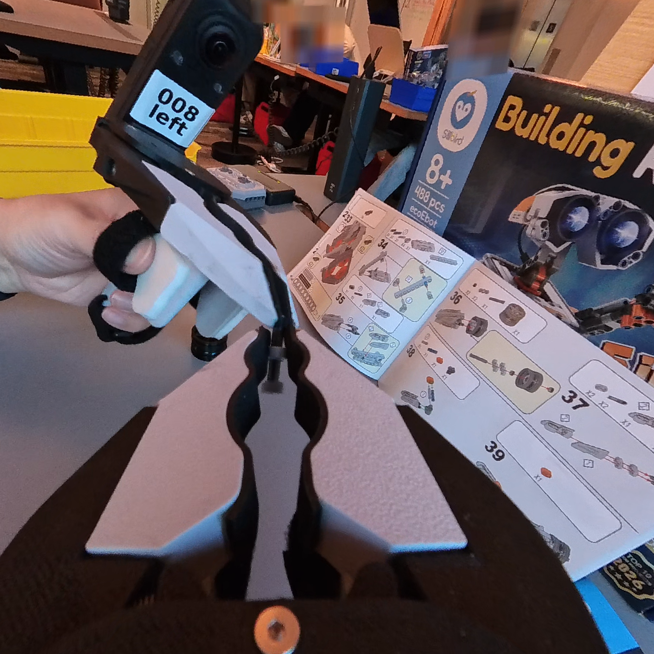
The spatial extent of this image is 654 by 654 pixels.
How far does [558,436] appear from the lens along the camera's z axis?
0.233 m

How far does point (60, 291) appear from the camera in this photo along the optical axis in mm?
223

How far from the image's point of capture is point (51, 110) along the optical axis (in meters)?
0.489

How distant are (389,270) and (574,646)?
0.293 m

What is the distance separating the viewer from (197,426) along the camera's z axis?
0.084 meters

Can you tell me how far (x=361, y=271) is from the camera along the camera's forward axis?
0.355 m

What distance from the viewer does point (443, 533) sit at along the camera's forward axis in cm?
6.6

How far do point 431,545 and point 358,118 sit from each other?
2.229 ft

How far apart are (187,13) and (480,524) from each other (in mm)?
240

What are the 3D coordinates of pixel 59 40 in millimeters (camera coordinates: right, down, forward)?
(-858, -908, 1228)

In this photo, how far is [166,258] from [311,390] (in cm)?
11.0

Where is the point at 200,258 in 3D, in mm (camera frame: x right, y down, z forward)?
(-51, -27, 153)

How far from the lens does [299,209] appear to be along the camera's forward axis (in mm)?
648

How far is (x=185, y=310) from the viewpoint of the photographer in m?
0.360

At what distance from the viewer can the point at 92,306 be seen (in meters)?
0.224

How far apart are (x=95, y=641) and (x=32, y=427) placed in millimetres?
243

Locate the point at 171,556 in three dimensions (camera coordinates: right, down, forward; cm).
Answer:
(-2.6, 3.8, 5.8)
